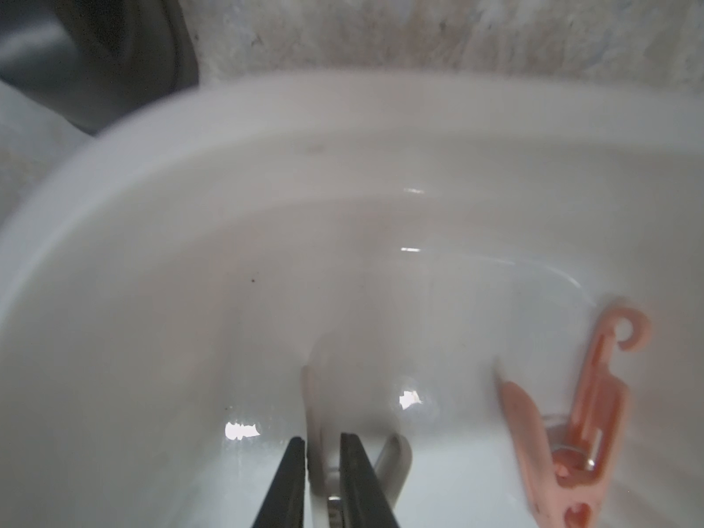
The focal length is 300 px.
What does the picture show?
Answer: A white tub holding a pink hooked clip and a pale clip, with a gripper's dark tips reaching in from below.
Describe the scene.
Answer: The view looks down into a glossy white tub with rounded corners, standing on a mottled grey surface. A pink clip with a hooked end lies on the right, and a pale clip is at the bottom near the dark gripper tips. Part of a dark, rounded object shows at the top left, outside the tub.
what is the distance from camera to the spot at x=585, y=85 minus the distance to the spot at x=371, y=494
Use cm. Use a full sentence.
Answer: The spot at x=585, y=85 is farther from the camera than the spot at x=371, y=494 by 3.6 centimetres.
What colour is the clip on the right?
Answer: Salmon pink
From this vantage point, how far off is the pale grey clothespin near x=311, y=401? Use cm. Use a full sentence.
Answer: The pale grey clothespin near x=311, y=401 sits 10.0 centimetres from the camera.
